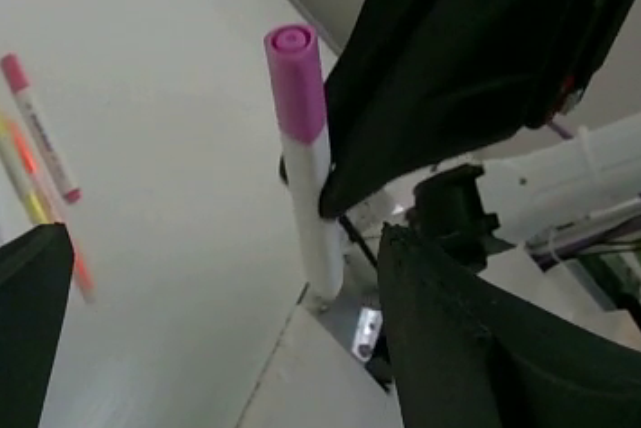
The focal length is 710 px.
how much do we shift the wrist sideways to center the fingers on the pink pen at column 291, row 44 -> 17 millimeters right
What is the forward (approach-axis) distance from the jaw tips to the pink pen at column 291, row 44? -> 48 millimeters
